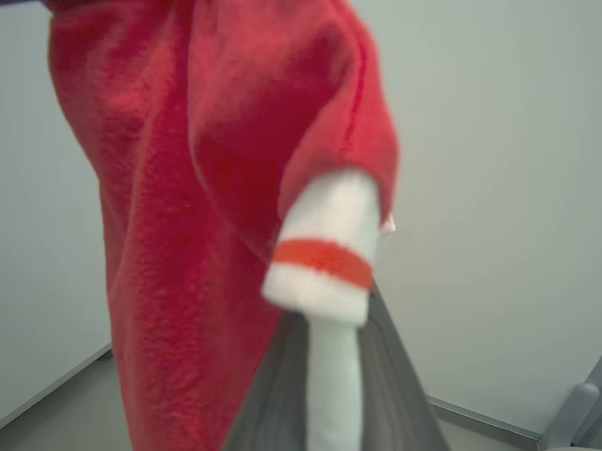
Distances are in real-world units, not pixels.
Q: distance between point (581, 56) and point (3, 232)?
roughly 0.859 m
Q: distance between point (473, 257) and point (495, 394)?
roughly 0.306 m
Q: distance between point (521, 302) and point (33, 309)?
roughly 0.849 m
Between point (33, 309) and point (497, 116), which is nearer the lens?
point (497, 116)
